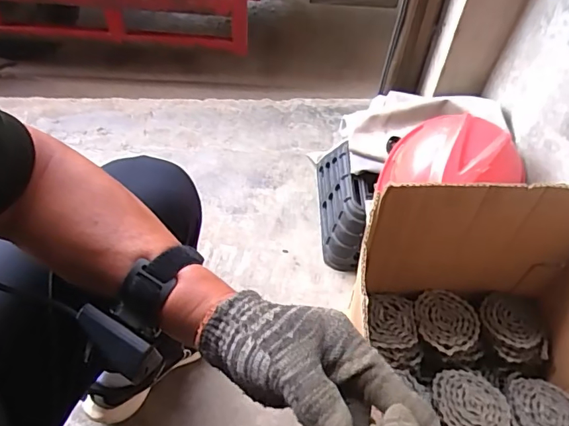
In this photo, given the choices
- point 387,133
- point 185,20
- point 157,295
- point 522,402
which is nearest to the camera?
point 157,295

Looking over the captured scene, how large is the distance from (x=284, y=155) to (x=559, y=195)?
63.9cm

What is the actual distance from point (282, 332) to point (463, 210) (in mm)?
353

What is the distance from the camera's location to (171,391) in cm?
78.9

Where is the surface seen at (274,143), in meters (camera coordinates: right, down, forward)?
(-0.024, -0.161, 1.118)

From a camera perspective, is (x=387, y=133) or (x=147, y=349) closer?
(x=147, y=349)

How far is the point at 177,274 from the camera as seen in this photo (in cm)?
36.5

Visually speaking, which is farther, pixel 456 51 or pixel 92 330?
pixel 456 51

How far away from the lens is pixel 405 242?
0.64 m

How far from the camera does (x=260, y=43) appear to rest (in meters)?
1.72

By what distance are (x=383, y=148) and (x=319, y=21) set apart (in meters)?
1.05

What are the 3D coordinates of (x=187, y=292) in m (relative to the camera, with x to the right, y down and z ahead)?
(-0.072, 0.059, 0.359)

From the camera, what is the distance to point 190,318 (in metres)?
0.35

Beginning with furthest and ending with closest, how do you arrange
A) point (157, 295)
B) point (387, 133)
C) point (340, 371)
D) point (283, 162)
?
1. point (283, 162)
2. point (387, 133)
3. point (157, 295)
4. point (340, 371)

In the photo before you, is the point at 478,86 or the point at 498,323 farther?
the point at 478,86

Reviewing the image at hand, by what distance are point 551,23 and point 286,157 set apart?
56.8cm

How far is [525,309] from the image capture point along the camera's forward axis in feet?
2.51

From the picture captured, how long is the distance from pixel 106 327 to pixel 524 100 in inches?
30.06

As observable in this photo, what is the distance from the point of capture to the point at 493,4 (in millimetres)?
818

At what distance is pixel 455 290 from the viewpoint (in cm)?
75.8

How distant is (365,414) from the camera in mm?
329

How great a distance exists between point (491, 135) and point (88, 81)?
1.20 metres

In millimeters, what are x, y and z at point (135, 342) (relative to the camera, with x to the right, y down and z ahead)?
(-113, 98, 365)
